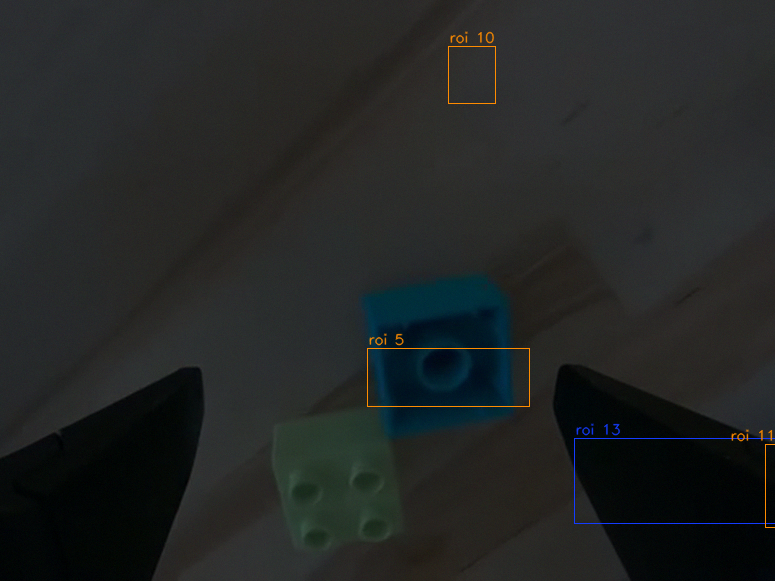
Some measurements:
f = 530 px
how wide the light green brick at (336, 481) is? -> About 3.2 centimetres.
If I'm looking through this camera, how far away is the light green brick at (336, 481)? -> About 13.8 centimetres.
